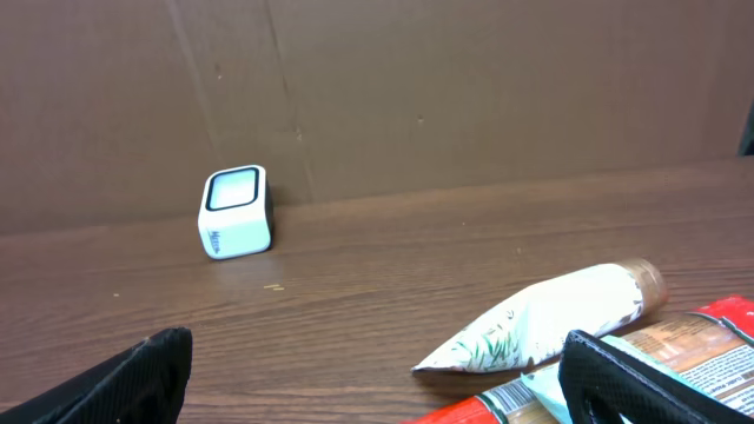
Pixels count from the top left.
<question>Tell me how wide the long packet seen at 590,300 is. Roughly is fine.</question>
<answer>Roughly 6 cm</answer>
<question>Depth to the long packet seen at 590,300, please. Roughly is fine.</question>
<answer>Roughly 29 cm</answer>
